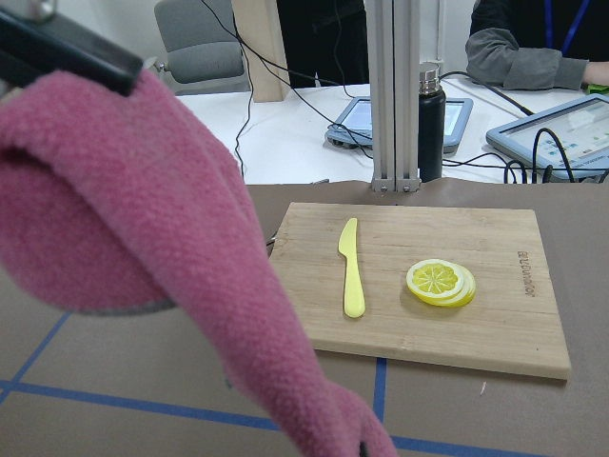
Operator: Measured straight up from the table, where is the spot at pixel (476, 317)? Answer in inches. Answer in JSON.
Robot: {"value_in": 0.6}
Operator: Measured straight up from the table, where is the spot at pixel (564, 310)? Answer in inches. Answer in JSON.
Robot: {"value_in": 0.0}
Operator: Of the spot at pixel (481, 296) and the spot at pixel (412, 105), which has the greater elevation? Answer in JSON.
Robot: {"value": "spot at pixel (412, 105)"}
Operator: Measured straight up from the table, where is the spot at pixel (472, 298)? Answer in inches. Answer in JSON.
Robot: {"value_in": 0.7}
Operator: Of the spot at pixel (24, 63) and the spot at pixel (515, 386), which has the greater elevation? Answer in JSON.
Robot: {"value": "spot at pixel (24, 63)"}
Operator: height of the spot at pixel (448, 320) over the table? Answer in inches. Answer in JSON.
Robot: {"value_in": 0.6}
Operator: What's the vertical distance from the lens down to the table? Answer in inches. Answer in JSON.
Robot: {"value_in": 15.1}
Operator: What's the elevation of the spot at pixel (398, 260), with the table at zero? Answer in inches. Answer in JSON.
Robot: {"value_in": 0.6}
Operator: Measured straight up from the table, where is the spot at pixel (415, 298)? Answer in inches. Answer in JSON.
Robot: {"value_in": 0.6}
